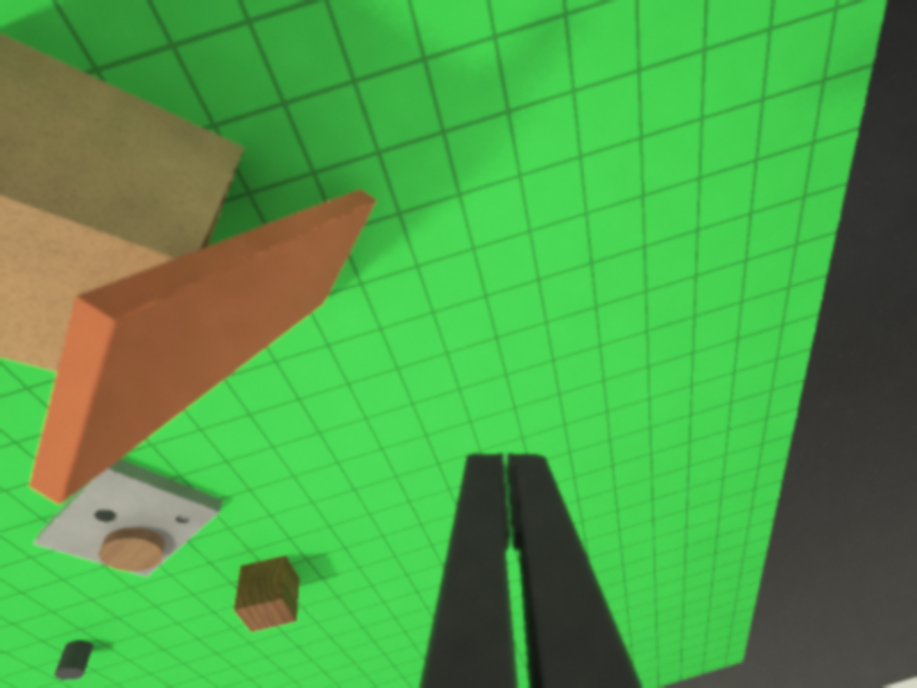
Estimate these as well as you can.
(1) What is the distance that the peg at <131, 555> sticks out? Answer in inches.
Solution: 0.3 inches
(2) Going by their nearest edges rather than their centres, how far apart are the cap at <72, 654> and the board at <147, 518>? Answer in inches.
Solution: 4.5 inches
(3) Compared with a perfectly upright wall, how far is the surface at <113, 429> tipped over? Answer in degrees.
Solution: 26 degrees
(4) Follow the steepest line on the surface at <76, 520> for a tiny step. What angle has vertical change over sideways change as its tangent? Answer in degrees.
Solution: 0 degrees
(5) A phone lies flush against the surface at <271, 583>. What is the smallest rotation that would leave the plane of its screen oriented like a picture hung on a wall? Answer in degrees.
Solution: 0 degrees
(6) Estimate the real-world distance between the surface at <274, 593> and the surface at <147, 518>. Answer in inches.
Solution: 4.0 inches
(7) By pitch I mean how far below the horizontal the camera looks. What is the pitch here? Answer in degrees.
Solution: 52 degrees
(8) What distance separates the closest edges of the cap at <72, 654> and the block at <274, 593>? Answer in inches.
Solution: 5.5 inches
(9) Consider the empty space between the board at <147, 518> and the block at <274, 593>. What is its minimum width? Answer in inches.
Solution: 2.0 inches
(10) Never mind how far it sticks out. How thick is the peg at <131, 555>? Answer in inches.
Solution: 1.4 inches
